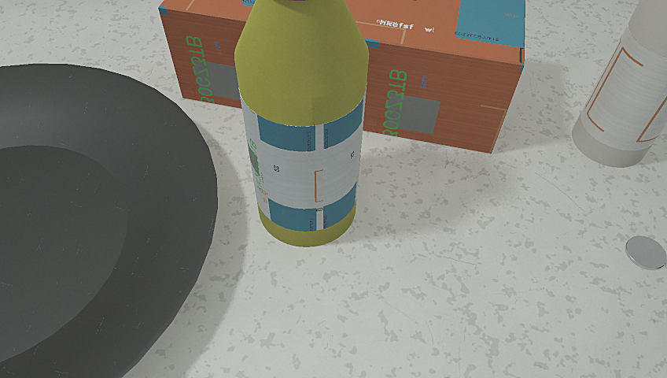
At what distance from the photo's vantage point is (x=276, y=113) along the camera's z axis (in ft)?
0.669

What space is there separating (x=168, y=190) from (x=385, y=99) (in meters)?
0.131

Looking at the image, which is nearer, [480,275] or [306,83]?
[306,83]

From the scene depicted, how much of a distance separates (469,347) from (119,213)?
0.192m

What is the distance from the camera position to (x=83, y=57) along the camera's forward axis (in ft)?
1.215

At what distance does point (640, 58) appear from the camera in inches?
10.42

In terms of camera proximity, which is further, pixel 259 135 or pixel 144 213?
pixel 144 213

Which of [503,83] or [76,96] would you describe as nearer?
[503,83]

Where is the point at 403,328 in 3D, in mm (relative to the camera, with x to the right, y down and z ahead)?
(33, 66, 250)

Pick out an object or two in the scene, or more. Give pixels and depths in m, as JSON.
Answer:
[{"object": "box", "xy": [412, 63], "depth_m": 0.282}]

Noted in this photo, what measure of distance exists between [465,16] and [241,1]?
0.408 ft

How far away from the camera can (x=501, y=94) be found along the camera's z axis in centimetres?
28.4

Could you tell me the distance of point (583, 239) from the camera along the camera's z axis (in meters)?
0.283

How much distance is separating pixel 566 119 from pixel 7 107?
34.7cm

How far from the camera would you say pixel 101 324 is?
23.9cm

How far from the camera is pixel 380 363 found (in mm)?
240

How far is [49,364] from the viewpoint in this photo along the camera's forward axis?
0.746ft

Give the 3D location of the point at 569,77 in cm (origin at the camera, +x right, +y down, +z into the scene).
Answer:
(16.3, -7.7, 36.6)
